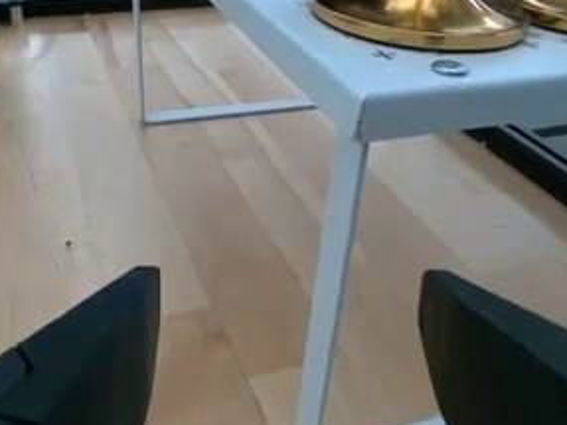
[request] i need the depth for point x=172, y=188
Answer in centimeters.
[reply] 39.5 centimeters or so.
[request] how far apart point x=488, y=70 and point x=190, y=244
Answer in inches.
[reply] About 8.5 inches, straight-line.
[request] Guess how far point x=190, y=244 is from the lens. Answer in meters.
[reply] Around 0.350 meters.
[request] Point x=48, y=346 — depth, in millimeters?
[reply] Roughly 74 millimeters.
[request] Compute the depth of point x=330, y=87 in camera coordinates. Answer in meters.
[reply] Close to 0.162 meters.
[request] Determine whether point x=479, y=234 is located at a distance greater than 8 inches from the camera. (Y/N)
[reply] Y
